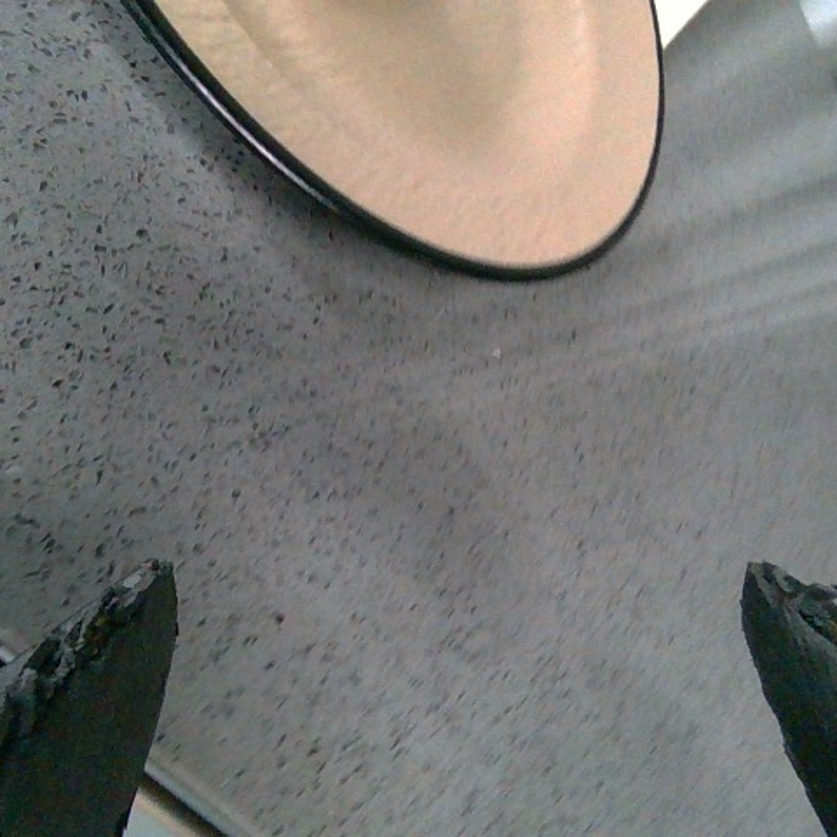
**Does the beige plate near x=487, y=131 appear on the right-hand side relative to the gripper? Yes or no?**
yes

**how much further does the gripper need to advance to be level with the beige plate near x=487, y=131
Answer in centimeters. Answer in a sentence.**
The approach depth from the fingertips to the beige plate near x=487, y=131 is about 17.6 centimeters.

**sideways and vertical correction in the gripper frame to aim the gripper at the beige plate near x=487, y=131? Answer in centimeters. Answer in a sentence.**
Aligning the claw with the beige plate near x=487, y=131 in the gripper's own frame takes 2.4 centimeters right and 3.9 centimeters up.

